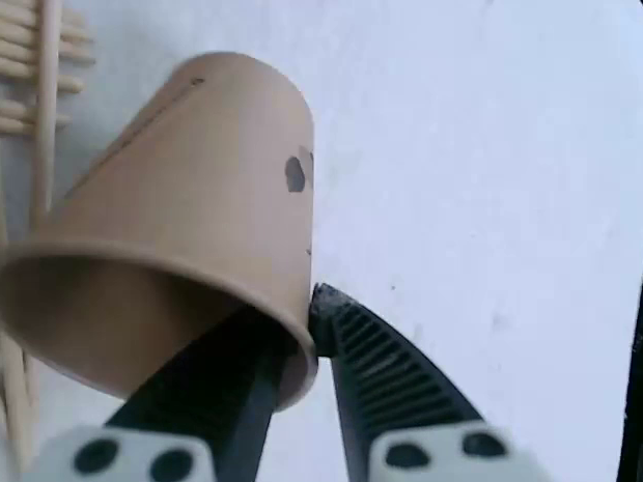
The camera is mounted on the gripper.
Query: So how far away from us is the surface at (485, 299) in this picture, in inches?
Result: 11.7 inches
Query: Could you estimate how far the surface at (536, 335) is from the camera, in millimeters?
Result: 332 millimeters
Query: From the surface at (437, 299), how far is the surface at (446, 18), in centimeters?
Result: 17.0 centimeters
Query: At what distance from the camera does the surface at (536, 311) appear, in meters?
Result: 0.332 meters
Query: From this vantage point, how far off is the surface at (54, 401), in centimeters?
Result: 16.7 centimeters
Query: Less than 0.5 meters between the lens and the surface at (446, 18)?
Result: yep
